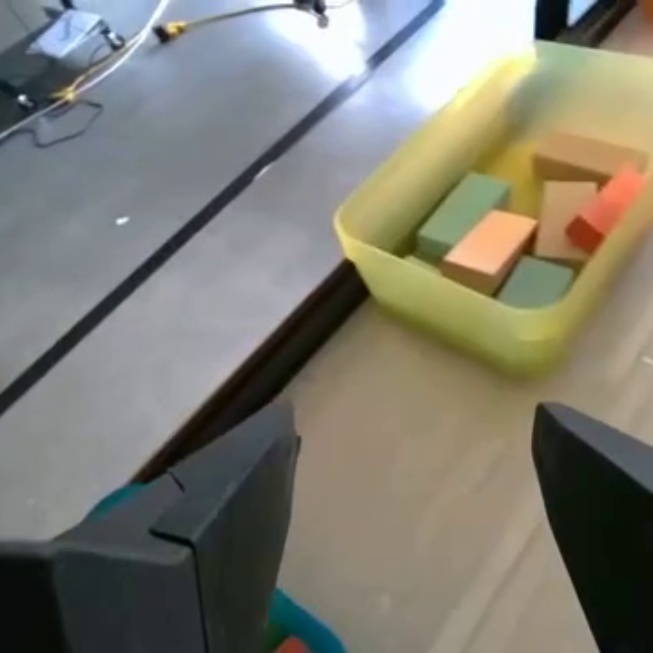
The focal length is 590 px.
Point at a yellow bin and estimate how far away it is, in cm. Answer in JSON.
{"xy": [621, 98], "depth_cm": 33.5}
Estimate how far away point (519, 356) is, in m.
0.275
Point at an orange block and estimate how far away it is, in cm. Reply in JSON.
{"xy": [479, 262], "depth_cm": 30.9}
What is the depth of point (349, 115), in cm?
198.7
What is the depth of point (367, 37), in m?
2.277
